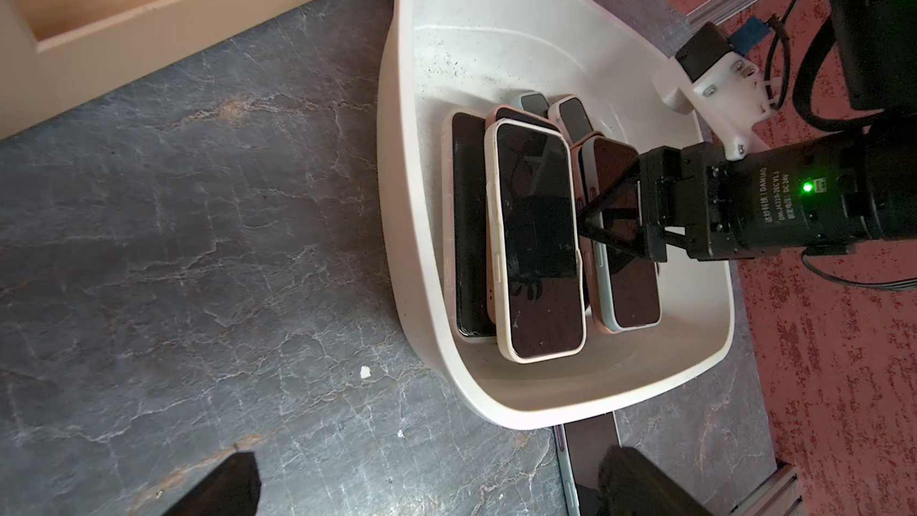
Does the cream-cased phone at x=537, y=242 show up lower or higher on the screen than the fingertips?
Higher
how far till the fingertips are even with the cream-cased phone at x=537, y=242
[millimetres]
164 mm
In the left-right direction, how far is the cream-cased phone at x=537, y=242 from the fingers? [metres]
Right 0.070 m
